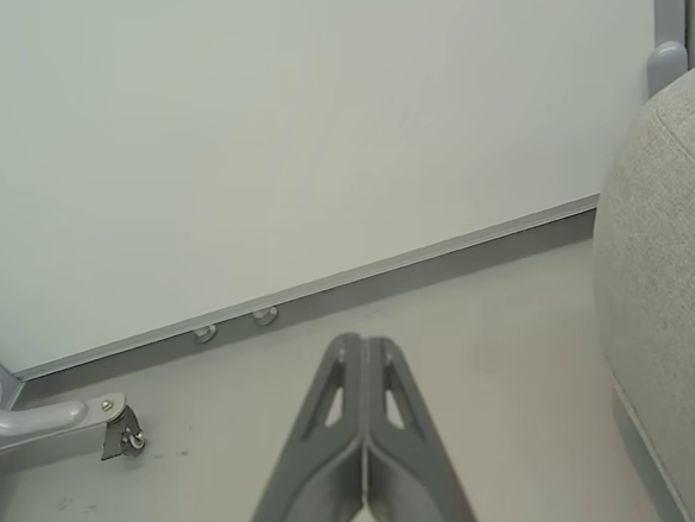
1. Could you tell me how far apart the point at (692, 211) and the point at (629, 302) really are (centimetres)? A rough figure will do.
Straight line: 8 cm.
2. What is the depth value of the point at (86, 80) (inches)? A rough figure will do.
The depth is 24 in.
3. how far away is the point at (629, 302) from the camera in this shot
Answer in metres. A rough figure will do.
Close to 0.37 m.
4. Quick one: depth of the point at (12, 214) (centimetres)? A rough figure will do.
About 70 cm from the camera.
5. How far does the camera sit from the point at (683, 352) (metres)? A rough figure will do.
Depth: 0.30 m.
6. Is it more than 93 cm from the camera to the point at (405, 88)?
No.
